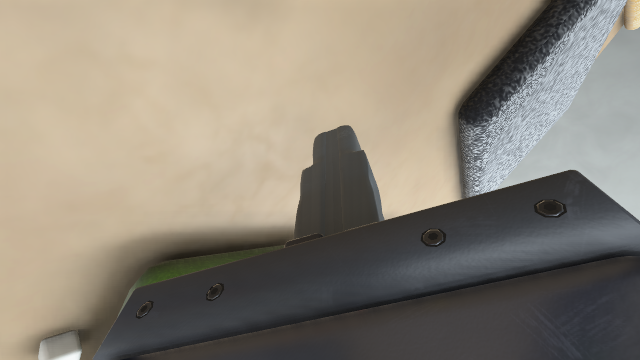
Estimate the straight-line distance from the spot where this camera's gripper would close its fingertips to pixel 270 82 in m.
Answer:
0.08

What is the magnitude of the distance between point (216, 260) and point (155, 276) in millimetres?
47

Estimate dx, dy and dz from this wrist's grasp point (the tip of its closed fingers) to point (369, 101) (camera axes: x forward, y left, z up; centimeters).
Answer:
(13.4, -3.8, 5.7)

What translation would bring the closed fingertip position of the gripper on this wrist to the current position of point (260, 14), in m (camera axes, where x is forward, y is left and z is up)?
(0.016, 0.043, 0.076)

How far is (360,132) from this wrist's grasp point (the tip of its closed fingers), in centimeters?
16.3

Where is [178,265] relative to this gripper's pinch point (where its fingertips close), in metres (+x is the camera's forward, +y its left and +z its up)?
(0.065, 0.112, -0.080)

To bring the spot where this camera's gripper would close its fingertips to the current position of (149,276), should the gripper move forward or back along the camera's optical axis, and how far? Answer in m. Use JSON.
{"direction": "forward", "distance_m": 0.054}

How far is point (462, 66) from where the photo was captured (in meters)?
0.37

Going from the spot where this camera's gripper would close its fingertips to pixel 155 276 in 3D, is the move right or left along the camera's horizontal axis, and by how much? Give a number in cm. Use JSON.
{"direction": "left", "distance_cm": 12.3}

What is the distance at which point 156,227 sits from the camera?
212mm

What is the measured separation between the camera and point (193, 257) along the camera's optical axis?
0.25m

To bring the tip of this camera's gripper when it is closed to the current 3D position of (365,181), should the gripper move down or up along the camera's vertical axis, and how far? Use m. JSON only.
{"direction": "down", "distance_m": 0.018}

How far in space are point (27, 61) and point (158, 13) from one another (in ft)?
0.18

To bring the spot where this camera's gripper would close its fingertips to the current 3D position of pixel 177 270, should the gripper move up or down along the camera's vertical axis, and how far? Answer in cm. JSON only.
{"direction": "down", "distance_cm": 8.2}

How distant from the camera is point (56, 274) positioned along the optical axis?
18.4 centimetres

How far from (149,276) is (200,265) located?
0.112 ft

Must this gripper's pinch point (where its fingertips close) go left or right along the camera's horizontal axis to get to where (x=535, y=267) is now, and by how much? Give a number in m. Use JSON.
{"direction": "right", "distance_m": 0.025}

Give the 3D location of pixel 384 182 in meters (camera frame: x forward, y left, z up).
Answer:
(0.430, -0.092, -0.004)

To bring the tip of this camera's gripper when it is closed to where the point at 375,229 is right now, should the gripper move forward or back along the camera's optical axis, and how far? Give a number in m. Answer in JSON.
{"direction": "back", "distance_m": 0.088}

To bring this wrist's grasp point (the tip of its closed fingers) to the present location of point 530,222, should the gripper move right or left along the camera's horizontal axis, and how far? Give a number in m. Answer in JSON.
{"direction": "right", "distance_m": 0.028}
